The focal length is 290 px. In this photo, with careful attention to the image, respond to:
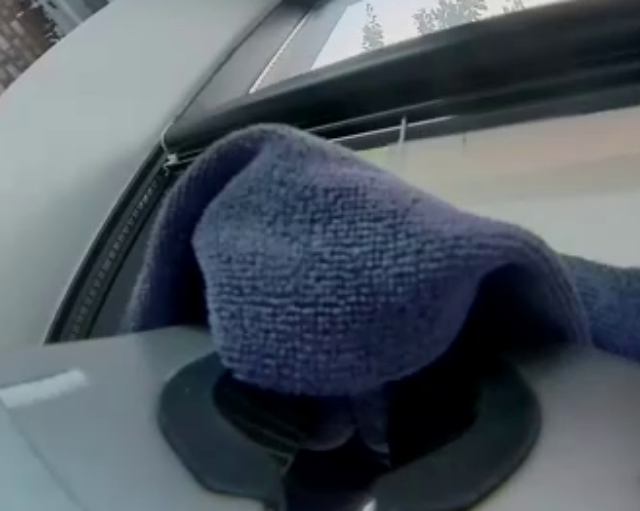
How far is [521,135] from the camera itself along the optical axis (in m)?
0.239

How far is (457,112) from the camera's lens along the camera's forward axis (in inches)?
8.43

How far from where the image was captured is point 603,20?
11.7 centimetres

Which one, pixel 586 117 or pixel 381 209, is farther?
pixel 586 117

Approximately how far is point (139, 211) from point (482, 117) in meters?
0.508

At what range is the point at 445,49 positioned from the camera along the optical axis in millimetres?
198

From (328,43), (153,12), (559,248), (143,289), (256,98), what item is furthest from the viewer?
(328,43)

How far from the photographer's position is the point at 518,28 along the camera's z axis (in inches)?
6.27

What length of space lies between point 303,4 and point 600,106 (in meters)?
1.023

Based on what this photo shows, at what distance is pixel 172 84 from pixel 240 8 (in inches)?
13.82

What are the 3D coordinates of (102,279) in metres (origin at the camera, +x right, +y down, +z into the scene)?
(-0.330, 0.056, 0.426)

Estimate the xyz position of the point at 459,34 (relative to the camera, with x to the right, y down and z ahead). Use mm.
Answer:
(122, -187, 191)

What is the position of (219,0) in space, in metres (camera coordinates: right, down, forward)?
(-0.296, -0.644, 0.582)

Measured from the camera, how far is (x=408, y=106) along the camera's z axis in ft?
0.778

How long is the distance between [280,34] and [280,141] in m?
0.913

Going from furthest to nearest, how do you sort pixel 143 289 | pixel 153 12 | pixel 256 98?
1. pixel 153 12
2. pixel 256 98
3. pixel 143 289

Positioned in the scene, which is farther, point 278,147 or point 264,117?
point 264,117

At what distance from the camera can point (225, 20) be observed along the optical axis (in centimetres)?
61.0

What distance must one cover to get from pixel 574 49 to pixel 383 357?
26.5cm

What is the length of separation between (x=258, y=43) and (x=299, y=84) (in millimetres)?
559

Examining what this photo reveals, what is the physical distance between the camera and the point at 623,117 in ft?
0.580

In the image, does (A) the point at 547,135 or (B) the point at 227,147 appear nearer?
(B) the point at 227,147

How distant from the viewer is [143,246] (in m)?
0.467
